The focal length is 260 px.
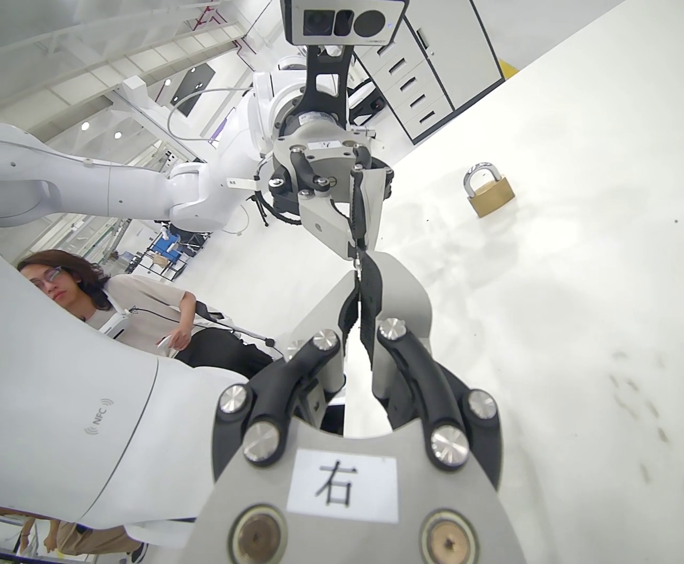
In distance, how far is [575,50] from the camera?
1.123 ft

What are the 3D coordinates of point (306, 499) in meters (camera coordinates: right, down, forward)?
(-0.008, 0.047, 0.049)

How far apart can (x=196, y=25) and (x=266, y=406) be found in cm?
713.0

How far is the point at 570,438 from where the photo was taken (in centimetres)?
15.2

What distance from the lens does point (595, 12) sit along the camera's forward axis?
4.800 ft

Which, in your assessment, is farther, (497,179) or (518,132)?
(518,132)

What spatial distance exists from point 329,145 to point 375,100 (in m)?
3.388

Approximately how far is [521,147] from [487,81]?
1.868 m

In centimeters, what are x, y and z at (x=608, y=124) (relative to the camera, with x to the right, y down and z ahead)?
(27.3, -15.1, 24.8)

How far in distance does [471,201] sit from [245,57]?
6820 millimetres

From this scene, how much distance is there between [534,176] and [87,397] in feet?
1.859

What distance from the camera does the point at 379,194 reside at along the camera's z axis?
15.5 cm

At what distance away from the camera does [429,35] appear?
1.476 m

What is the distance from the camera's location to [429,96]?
1751mm

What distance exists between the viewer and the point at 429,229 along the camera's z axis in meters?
0.361

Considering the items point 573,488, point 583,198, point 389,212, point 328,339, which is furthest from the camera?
point 389,212

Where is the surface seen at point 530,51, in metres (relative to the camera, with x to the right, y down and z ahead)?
(1.315, -1.572, 1.726)

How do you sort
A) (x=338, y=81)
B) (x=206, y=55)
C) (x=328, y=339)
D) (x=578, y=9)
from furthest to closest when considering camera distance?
(x=206, y=55) > (x=578, y=9) > (x=338, y=81) > (x=328, y=339)

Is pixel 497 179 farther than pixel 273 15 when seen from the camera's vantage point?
No

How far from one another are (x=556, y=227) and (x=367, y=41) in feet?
0.741

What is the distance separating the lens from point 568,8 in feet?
5.520

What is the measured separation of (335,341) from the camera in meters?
0.084
